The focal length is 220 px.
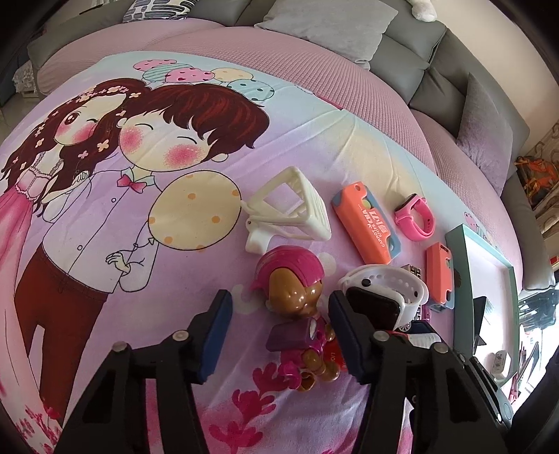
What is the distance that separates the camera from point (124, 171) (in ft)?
0.423

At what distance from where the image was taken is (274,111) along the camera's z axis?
7.98 inches

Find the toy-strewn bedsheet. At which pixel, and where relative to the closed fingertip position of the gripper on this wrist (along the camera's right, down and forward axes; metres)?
(174, 244), offset (-0.065, -0.032, -0.006)

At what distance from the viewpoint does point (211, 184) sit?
0.482ft

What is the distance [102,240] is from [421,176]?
0.377 m

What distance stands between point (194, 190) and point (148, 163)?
1.90 inches

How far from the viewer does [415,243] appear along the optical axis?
196mm

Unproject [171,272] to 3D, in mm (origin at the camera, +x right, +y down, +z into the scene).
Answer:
(-64, 19, 116)

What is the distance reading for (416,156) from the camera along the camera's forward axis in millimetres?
341

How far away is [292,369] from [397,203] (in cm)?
19.8

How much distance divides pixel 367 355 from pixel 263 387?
0.069m

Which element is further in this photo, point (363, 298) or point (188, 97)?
point (188, 97)

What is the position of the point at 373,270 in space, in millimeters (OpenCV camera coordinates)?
(62, 19, 130)

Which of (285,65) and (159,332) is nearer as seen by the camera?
(159,332)

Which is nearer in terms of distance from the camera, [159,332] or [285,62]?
[159,332]

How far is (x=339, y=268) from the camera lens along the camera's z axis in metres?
0.154

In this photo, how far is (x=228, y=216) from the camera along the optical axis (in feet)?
0.468

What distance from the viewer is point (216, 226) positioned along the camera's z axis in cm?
13.8
